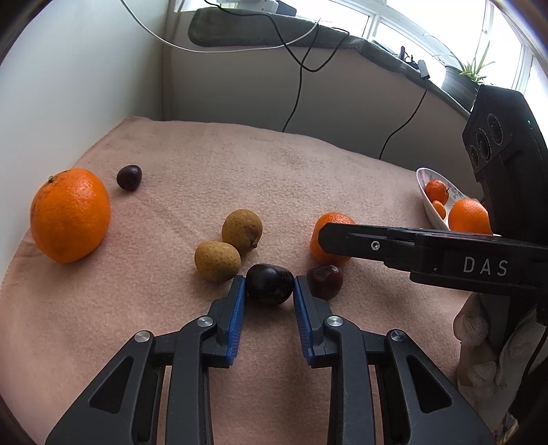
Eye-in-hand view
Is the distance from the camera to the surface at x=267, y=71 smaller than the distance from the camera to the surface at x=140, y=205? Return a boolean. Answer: False
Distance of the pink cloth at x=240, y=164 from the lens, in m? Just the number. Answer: 0.203
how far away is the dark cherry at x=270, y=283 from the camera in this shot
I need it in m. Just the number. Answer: 0.109
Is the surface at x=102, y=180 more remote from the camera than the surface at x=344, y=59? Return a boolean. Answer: False
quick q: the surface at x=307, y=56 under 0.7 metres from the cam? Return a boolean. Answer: True
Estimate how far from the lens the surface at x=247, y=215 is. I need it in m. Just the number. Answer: 0.135
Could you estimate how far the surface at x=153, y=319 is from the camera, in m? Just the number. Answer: 0.099
